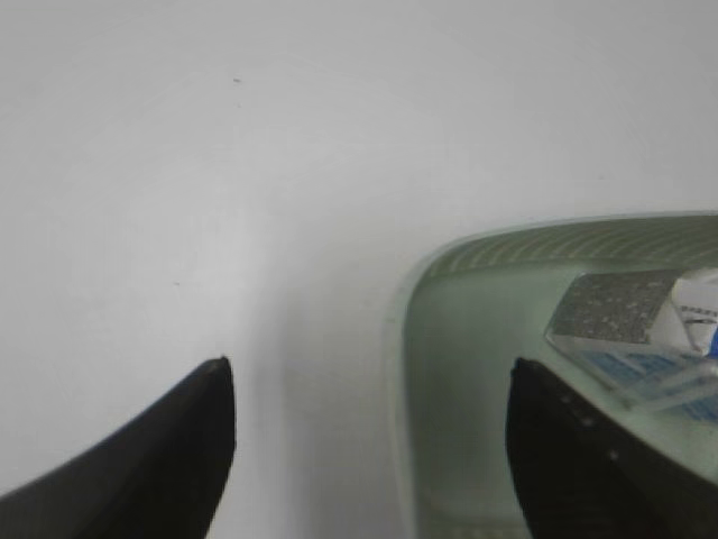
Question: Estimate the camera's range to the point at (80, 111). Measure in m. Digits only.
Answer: 0.257

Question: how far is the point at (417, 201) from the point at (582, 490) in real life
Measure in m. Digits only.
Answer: 0.191

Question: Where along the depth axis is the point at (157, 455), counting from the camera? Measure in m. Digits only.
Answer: 0.081

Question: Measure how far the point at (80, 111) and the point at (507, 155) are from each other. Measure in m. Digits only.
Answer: 0.202

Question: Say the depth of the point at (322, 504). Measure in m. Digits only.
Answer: 0.246

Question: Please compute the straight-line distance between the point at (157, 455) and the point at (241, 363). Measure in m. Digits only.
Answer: 0.173

